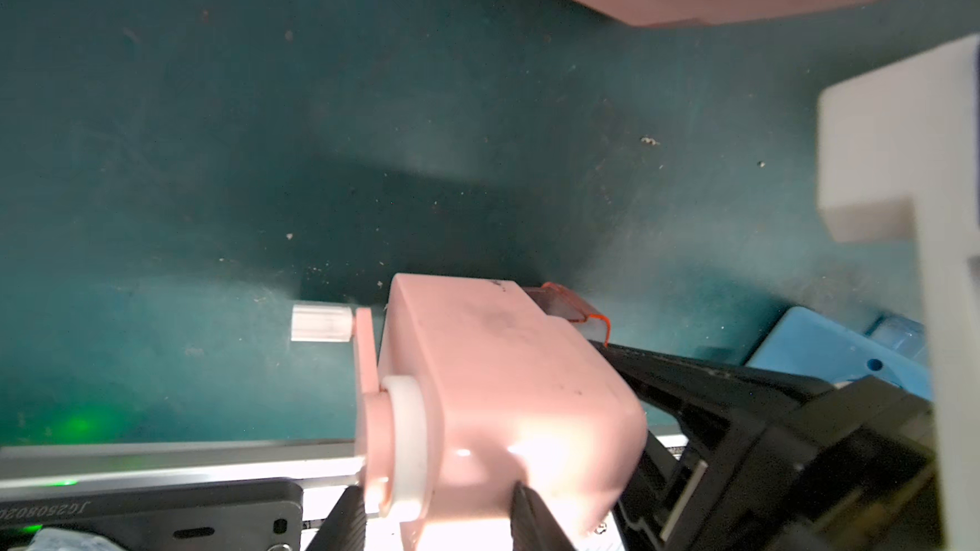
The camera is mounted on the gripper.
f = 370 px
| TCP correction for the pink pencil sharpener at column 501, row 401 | 0.6 in right; 1.1 in up |
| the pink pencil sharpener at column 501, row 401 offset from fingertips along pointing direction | 0.2 in |
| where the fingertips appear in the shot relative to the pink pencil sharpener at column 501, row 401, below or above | below |
